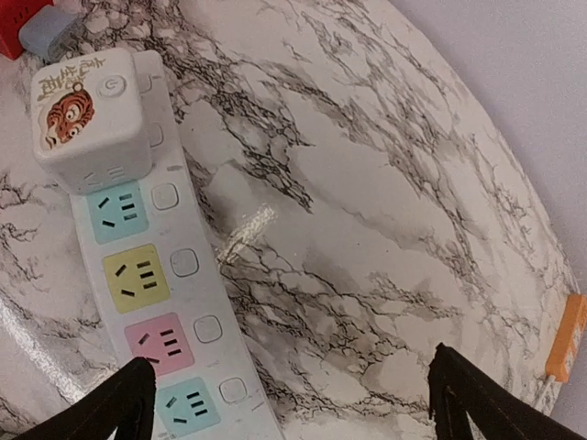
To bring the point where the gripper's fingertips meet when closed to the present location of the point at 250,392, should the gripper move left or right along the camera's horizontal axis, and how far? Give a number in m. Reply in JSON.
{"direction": "left", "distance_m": 0.023}

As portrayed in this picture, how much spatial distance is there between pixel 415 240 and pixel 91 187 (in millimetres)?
263

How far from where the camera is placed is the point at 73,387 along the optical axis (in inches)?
6.31

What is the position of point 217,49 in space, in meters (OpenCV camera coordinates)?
(-0.060, -0.148, 0.248)

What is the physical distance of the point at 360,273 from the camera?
0.824 ft

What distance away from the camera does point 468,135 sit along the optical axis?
1.130ft

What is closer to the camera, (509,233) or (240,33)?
(240,33)

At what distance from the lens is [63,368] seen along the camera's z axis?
6.34 inches

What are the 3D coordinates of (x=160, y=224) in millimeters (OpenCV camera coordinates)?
(-74, 4, 177)

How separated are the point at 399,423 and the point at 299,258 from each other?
0.185 metres

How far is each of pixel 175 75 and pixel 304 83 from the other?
0.114m

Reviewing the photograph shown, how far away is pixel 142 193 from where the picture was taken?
0.177m

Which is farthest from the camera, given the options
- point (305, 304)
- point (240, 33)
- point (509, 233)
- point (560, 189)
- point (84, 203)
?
point (560, 189)

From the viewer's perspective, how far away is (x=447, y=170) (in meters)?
0.314

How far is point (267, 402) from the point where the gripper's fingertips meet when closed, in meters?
0.106

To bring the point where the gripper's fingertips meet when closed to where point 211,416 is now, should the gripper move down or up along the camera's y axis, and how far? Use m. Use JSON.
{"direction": "down", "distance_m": 0.069}

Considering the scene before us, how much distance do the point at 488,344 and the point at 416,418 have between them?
0.417 ft

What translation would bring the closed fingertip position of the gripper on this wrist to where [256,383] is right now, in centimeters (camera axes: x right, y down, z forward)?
(-1.9, 5.0, 8.3)

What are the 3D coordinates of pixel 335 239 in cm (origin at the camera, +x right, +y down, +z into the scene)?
(3.9, 1.7, 24.9)

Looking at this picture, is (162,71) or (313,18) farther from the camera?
(313,18)

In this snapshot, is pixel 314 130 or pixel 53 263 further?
pixel 314 130

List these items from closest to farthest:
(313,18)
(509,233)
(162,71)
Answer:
(162,71), (313,18), (509,233)

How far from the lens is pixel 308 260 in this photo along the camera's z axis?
0.237 m

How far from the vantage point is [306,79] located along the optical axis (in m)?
0.272

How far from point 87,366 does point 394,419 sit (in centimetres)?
25.6

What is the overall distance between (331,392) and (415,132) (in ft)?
0.864

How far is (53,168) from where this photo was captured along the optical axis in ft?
0.379
